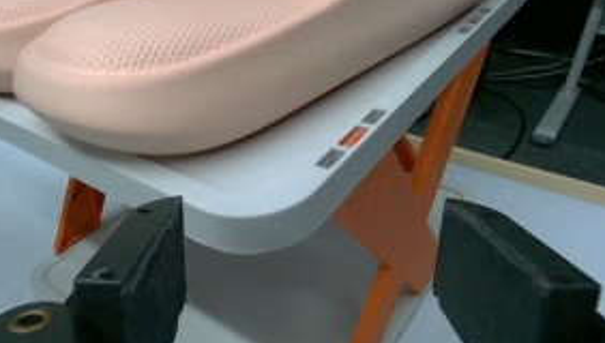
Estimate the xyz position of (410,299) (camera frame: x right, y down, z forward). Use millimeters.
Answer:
(67, 80, 294)

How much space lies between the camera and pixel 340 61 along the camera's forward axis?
15.7cm

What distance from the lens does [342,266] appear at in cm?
31.9

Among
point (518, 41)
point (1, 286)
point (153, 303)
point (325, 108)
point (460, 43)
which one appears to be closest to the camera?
point (153, 303)

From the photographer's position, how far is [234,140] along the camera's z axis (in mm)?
142

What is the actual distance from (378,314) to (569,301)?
0.158 metres

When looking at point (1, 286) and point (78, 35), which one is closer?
point (78, 35)

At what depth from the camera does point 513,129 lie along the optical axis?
170.8 cm

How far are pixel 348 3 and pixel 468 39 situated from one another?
2.64 inches

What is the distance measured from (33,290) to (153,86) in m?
0.262

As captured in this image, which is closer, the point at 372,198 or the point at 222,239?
the point at 222,239

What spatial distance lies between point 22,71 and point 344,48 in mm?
99

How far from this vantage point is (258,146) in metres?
0.144

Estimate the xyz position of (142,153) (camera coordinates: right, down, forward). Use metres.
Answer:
(-0.046, -0.005, 0.132)

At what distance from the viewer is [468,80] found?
8.66 inches

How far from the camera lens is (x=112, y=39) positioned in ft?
0.413

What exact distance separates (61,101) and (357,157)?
0.272ft

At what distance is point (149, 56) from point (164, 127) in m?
0.020

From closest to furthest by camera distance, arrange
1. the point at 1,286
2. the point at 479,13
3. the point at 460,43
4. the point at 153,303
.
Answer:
the point at 153,303, the point at 460,43, the point at 479,13, the point at 1,286

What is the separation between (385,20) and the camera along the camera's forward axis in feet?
0.558

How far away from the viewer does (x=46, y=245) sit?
14.14 inches

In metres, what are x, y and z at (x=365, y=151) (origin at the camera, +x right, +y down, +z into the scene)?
(0.018, -0.006, 0.141)

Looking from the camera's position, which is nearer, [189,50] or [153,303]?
[153,303]
